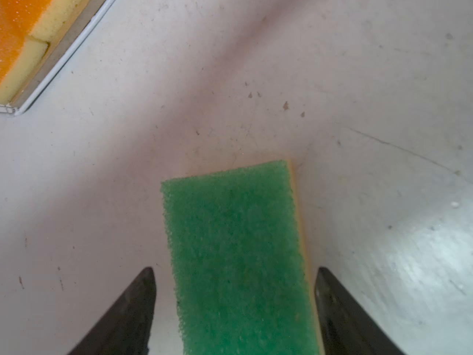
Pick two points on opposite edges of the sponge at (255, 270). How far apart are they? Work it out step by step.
Physical size ≈ 6.5 cm
Opposite edges: (175, 285), (306, 262)
Size in the image = √((306 - 175)² + (285 - 262)²) = 133 px
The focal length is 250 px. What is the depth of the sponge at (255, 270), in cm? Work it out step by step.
Distance = focal length · physical size / size in the image = 250 · 6.5 / 133 = 12.2 cm
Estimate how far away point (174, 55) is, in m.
0.15
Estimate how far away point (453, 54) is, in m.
0.10
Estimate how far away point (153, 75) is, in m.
0.16
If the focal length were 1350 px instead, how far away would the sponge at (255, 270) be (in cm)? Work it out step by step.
Distance = focal length · physical size / size in the image = 1350 · 6.5 / 133 = 66.0 cm
